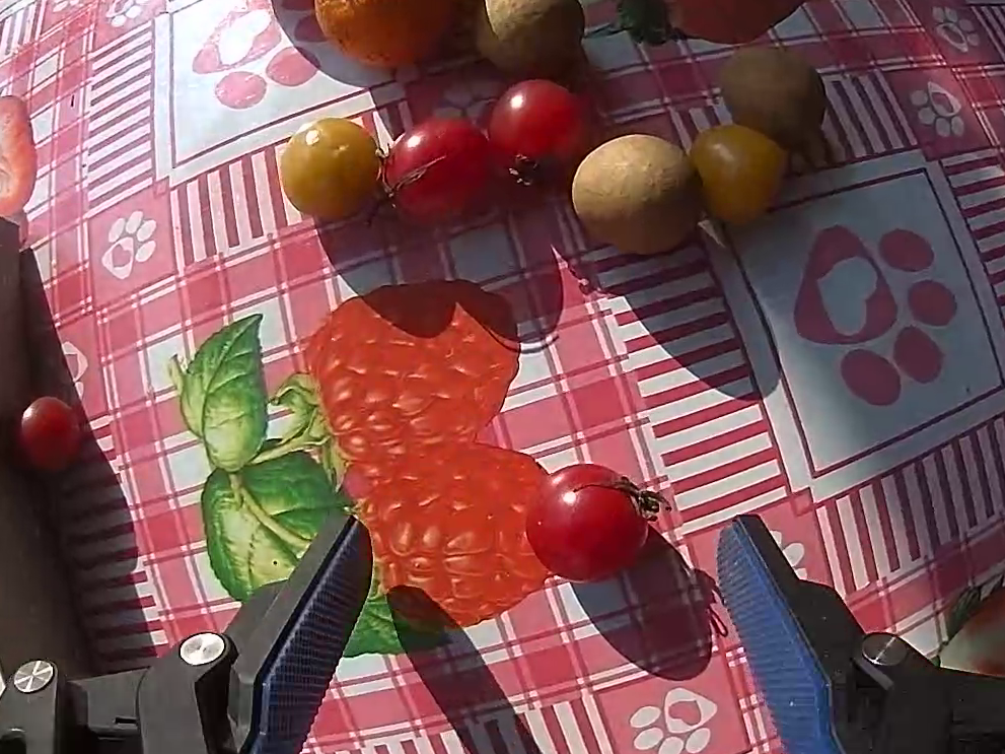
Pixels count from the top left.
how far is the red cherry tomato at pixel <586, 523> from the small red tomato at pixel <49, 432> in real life 12.5 centimeters
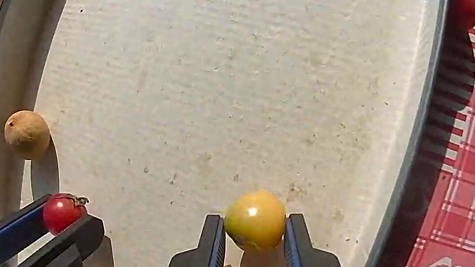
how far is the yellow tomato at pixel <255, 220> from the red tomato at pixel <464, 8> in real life 10.8 centimeters
